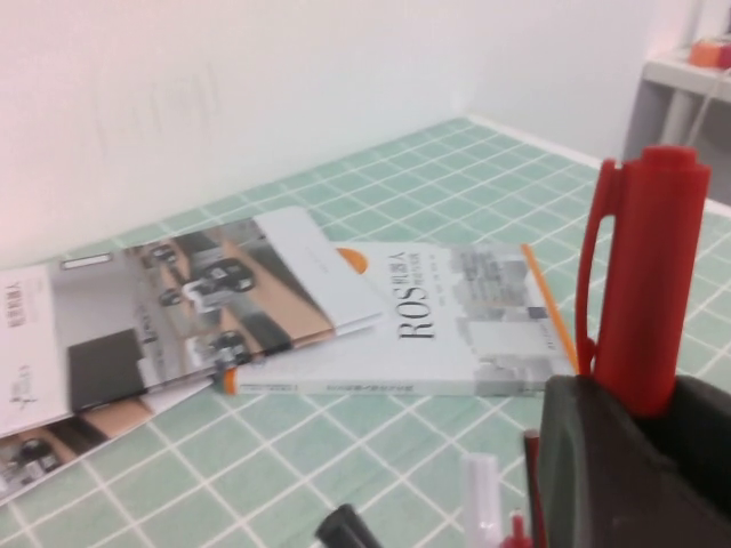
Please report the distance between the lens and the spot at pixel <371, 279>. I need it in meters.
The spot at pixel <371, 279> sits about 0.552 m away.
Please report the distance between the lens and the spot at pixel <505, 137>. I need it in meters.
The spot at pixel <505, 137> sits about 0.798 m away.
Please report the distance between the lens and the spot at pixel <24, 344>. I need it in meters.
The spot at pixel <24, 344> sits about 0.488 m away.
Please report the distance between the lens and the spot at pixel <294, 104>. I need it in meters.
The spot at pixel <294, 104> sits about 0.686 m away.
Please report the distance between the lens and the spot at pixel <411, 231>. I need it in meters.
The spot at pixel <411, 231> sits about 0.626 m away.
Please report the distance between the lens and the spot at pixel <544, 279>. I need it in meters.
The spot at pixel <544, 279> sits about 0.553 m away.
